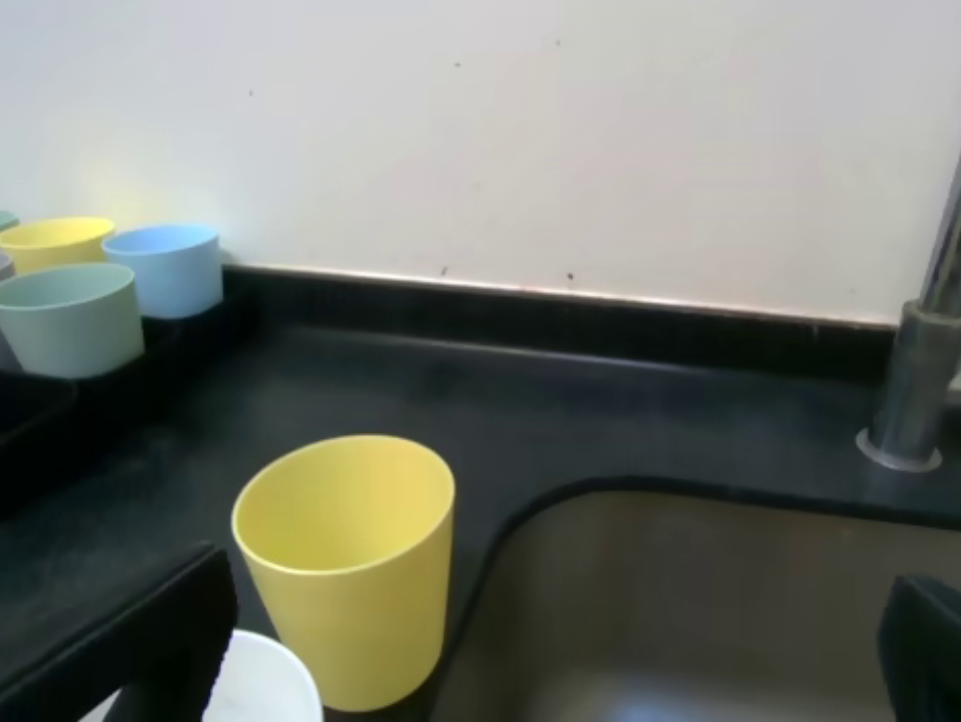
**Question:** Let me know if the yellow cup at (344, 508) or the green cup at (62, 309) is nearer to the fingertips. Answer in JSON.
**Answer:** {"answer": "yellow cup"}

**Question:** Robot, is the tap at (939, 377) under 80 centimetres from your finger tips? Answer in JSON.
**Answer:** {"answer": true}

